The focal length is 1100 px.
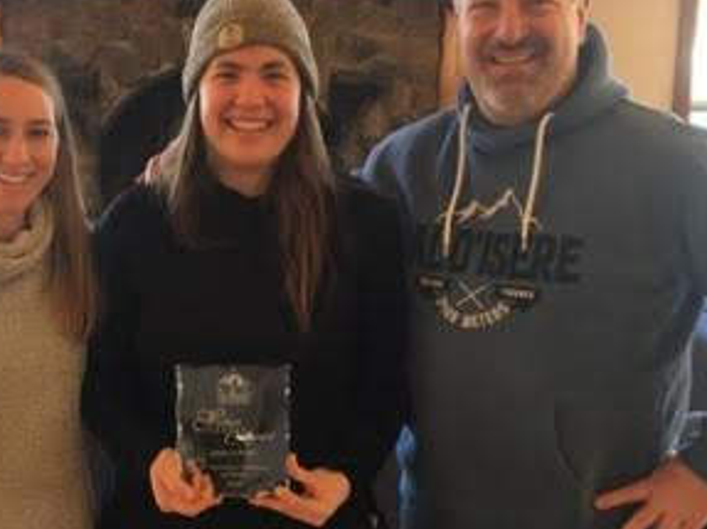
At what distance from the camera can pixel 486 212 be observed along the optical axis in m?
1.35

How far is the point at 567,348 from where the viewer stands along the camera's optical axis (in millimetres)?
1307

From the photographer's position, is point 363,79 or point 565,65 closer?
point 565,65

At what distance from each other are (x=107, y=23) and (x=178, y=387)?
12.9 ft

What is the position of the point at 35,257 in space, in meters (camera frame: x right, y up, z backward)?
(-0.38, 0.01, -1.29)

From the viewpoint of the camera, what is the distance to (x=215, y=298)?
50.6 inches

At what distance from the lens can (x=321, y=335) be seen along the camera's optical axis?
1.30 metres

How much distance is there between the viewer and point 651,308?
131 centimetres

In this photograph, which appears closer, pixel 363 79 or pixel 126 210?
pixel 126 210

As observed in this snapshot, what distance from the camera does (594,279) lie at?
1.30m

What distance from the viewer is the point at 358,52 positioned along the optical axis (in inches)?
195

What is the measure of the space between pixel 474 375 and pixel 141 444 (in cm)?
40

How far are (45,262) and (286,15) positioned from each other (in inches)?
16.5

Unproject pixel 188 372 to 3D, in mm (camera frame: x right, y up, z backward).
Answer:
(-186, -122, -1226)

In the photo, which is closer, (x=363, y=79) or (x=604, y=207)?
(x=604, y=207)

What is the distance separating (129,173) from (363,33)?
121 centimetres

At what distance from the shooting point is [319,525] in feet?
4.23

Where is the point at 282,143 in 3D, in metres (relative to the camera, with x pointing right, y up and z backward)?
(-0.09, 0.14, -1.31)

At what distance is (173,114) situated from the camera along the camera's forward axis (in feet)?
16.1

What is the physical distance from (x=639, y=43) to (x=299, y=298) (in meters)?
4.46

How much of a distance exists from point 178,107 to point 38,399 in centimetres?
380
